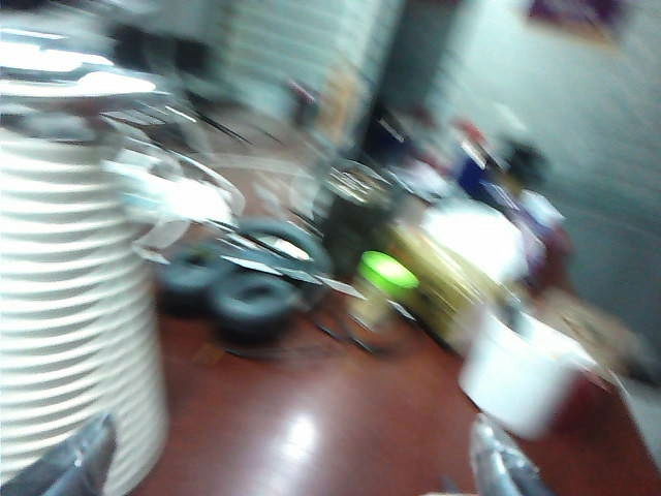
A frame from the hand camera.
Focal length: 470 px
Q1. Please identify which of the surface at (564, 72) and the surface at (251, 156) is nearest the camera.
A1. The surface at (251, 156)

